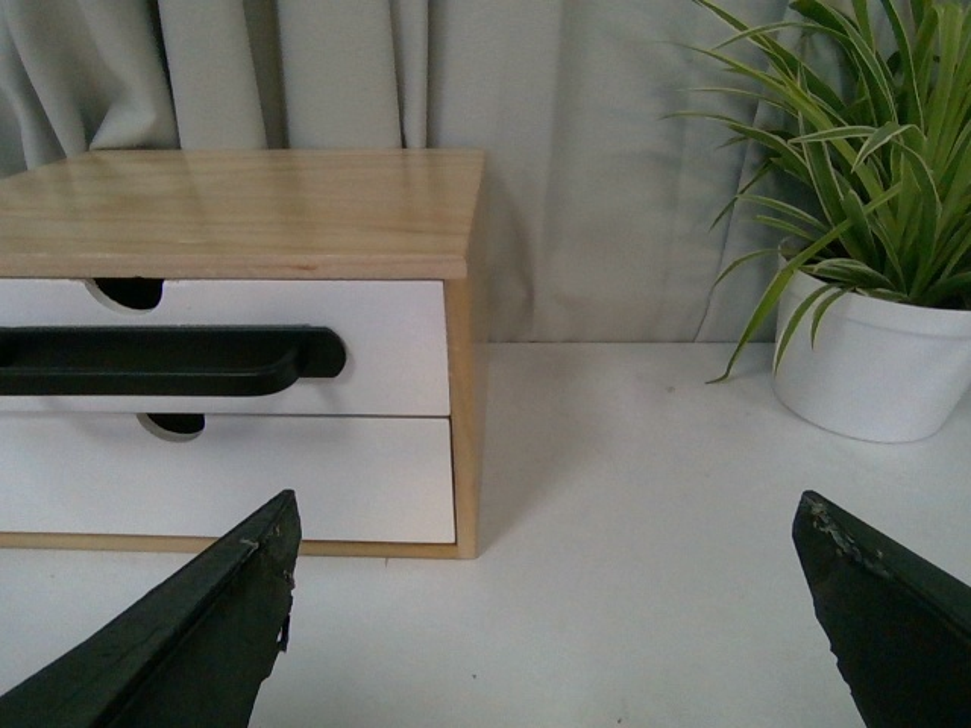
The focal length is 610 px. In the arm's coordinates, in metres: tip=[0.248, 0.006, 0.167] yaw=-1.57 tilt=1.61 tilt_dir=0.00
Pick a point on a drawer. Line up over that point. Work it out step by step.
Drawer: pixel (395, 357)
Going straight down, the gripper lands: below the image
Offset right in the image ~ -0.056 m
Offset up in the image ~ 0.200 m
Image right, in the arm's axes = (cos(yaw), sin(yaw)) = (cos(-1.57), sin(-1.57)) = (0.001, -1.000)
Image up, in the arm's axes = (-sin(yaw), cos(yaw)) = (1.000, 0.001)
Move = offset right * image right + offset up * image up = -0.056 * (0.001, -1.000) + 0.200 * (1.000, 0.001) = (0.200, 0.056) m
New position = tip + move = (0.248, 0.006) + (0.200, 0.056) = (0.448, 0.062) m
Distance to move = sqrt(0.200**2 + 0.056**2) = 0.208 m
Lined up to begin with (within 0.02 m)? 0.208 >= 0.02, so no
